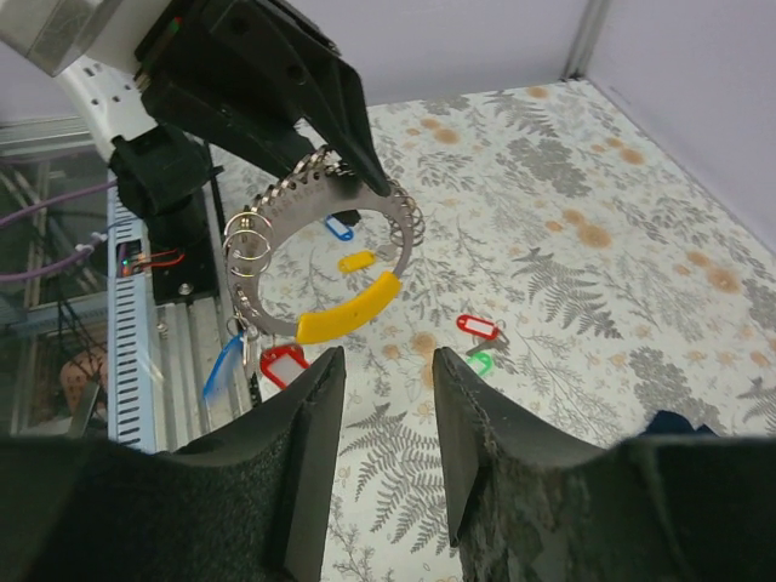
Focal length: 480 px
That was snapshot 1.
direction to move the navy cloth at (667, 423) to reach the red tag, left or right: left
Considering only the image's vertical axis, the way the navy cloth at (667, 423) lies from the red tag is down.
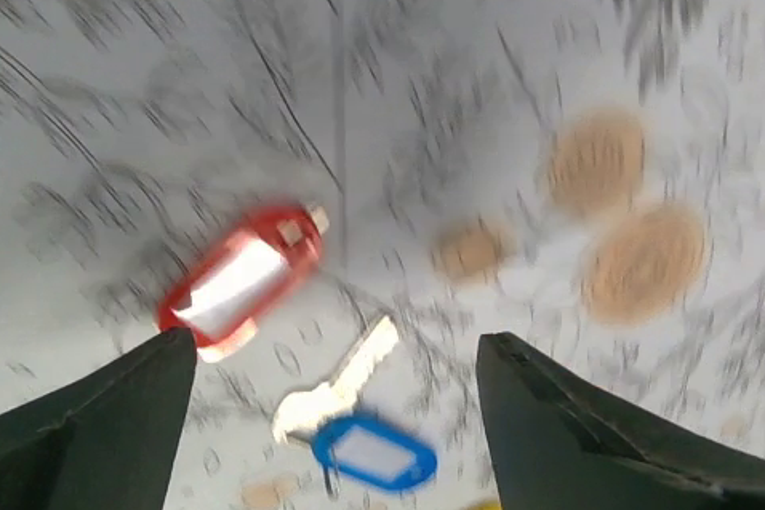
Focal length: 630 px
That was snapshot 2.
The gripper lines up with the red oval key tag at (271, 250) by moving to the left.
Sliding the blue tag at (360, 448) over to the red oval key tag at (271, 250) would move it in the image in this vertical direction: up.
